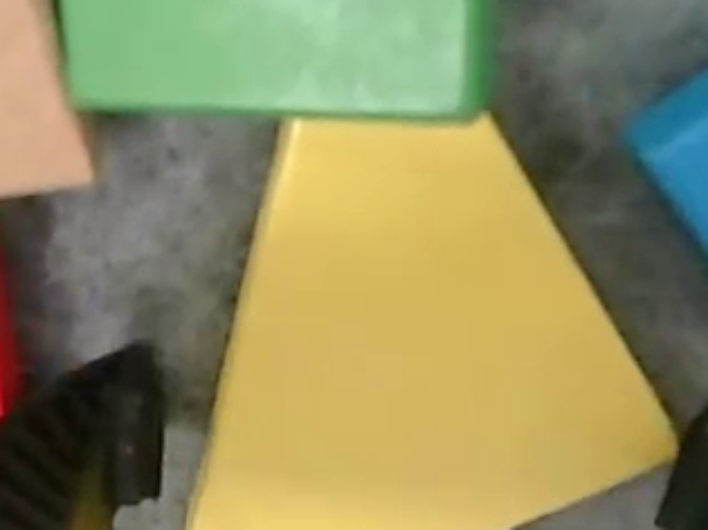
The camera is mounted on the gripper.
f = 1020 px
[request] Estimate depth: the point at [167, 131]. Report lengths in inches. Roughly is fine. Number only.
[reply] 4
[request] Report the depth value at the point at [100, 50]. Report lengths in inches. Roughly is fine. Number only.
[reply] 3
[request] Would the point at [500, 77] be farther from the viewpoint than the point at [614, 495]? Reply YES or NO.
[reply] NO
[request] Camera distance of the point at [670, 416]? Report lengths in inches. Roughly is fine. Number only.
[reply] 5
